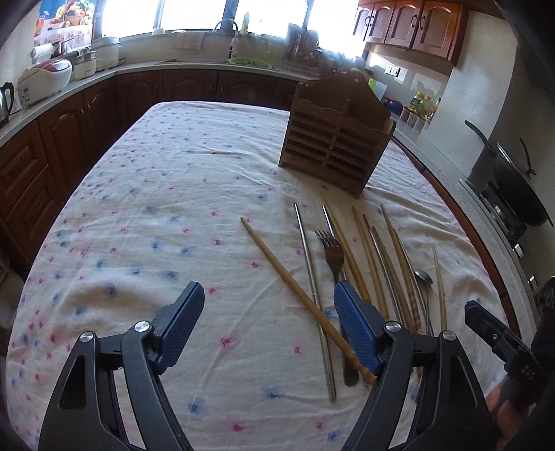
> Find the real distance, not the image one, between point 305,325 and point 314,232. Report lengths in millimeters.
approx 113 millimeters
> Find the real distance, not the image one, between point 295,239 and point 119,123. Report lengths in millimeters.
approx 1570 millimeters
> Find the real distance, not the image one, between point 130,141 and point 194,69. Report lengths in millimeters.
approx 1026 millimeters
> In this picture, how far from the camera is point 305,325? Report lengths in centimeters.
The camera is 16.8 centimeters from point 305,325.
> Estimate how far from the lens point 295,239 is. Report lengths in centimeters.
Maybe 23.2 centimeters.
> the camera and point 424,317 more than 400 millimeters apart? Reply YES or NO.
NO
